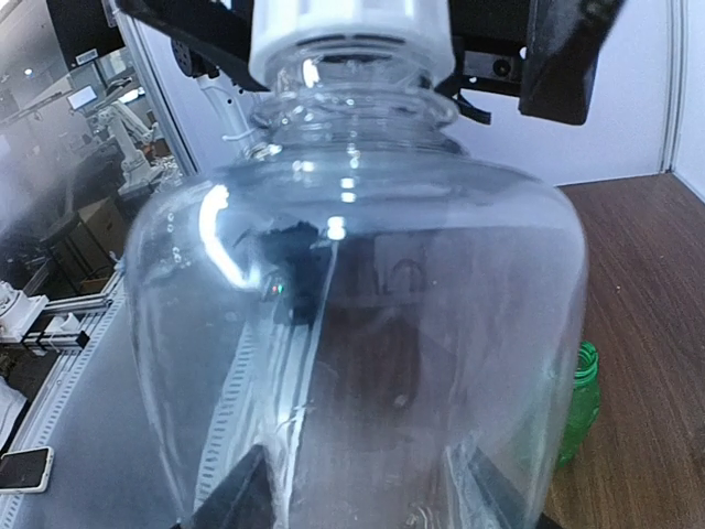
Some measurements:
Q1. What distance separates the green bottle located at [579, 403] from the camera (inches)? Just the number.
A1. 8.3

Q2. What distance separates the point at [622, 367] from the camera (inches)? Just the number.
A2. 13.0

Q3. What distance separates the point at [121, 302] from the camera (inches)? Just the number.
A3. 26.9

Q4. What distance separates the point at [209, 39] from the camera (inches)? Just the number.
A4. 2.5

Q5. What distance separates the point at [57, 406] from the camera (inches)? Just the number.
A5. 19.1

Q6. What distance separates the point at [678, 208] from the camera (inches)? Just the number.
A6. 19.1

